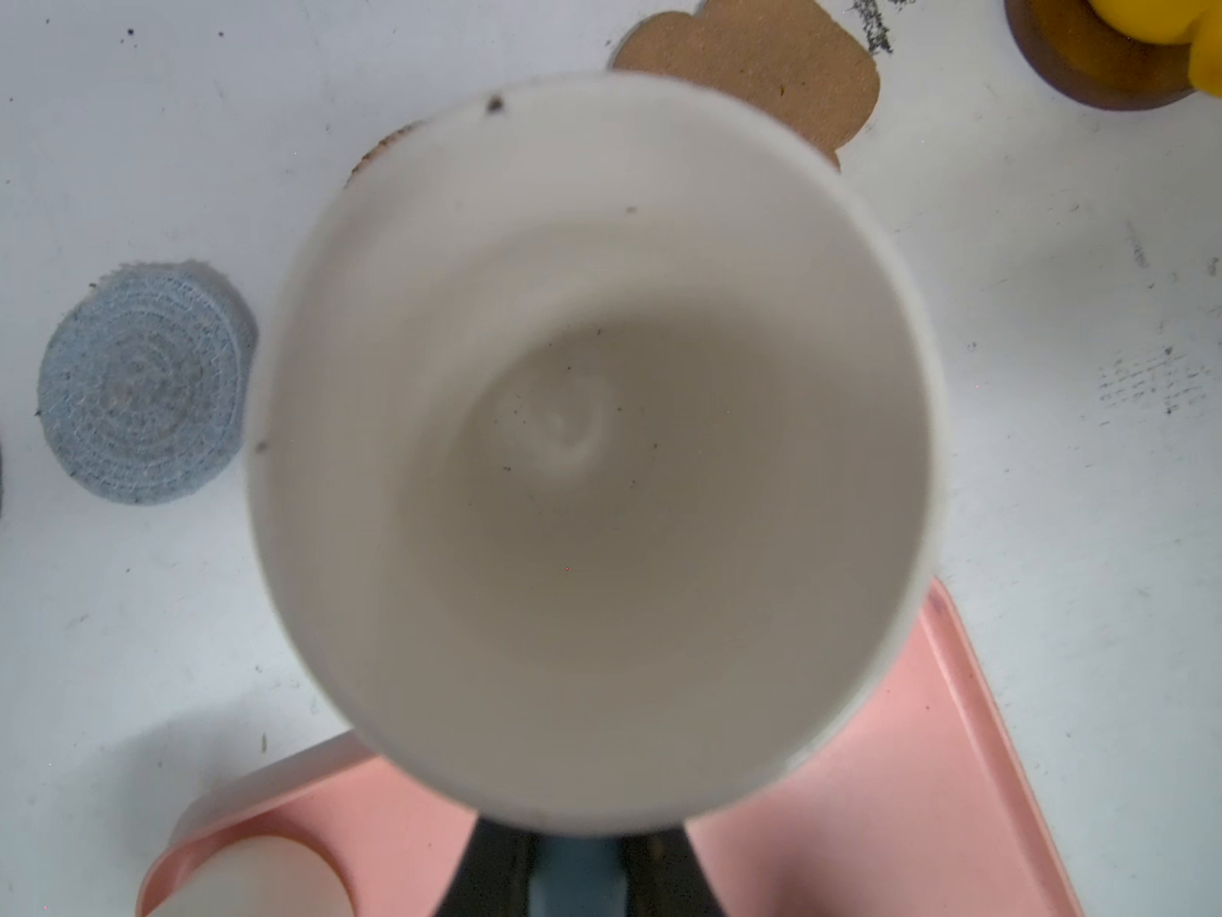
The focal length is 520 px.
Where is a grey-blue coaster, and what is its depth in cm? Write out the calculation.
Location: (141, 386)
Edges: (126, 503), (161, 263)
Span in the image = sqrt((161 - 126)**2 + (503 - 263)**2) = 243 px
Physical span ~ 10.9 cm
Distance = focal length * physical span / span in the image = 520 * 10.9 / 243 = 23.3 cm
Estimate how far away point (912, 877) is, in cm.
22.4
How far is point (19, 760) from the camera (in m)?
0.25
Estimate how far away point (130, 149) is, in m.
0.26
